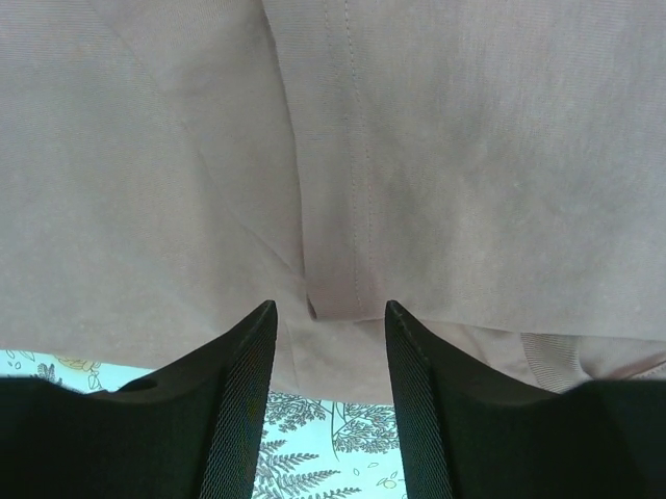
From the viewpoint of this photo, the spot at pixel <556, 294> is 16 cm away.
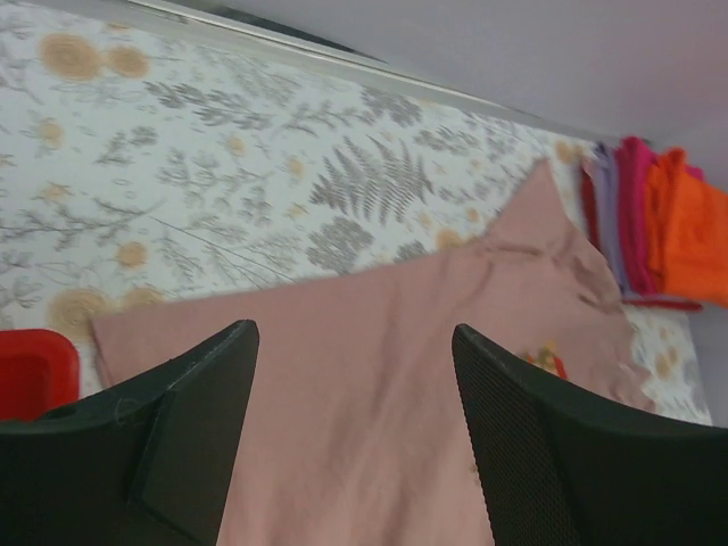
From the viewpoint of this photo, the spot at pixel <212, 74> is 40 cm away.
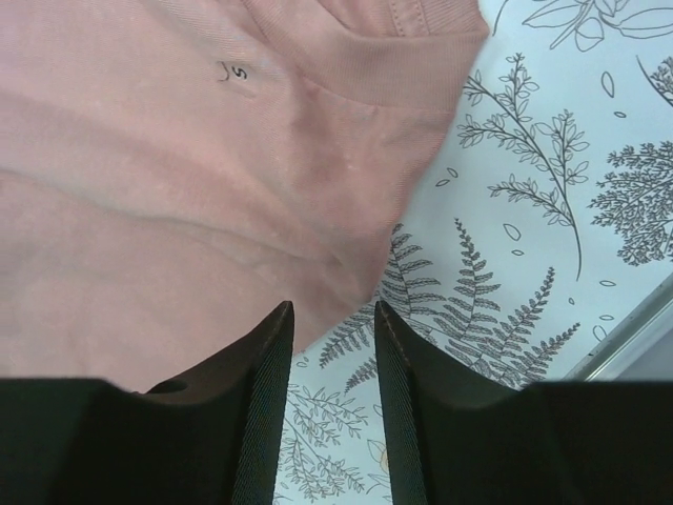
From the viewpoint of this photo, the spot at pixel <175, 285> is 20 cm away.
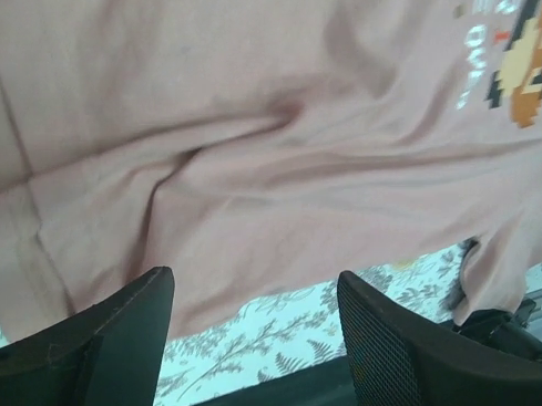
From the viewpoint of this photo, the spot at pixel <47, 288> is 20 cm away.
